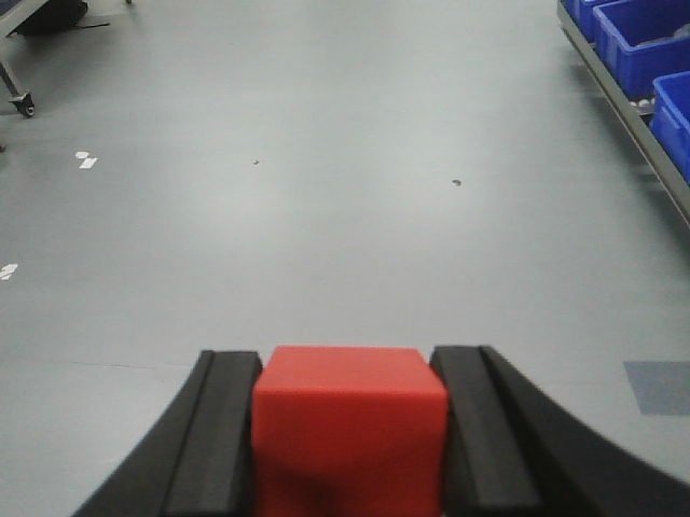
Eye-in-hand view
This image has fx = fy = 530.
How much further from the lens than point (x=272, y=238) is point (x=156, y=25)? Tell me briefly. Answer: 1.47m, approximately.
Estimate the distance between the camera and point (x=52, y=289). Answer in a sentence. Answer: Point (x=52, y=289) sits about 1.56m away.
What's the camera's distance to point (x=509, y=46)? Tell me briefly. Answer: Approximately 2.38m.
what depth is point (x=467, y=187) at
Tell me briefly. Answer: Close to 1.69m.
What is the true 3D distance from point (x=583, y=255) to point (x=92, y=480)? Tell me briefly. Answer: Looks like 1.29m.
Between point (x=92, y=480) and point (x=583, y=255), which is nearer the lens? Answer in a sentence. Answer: That would be point (x=92, y=480).
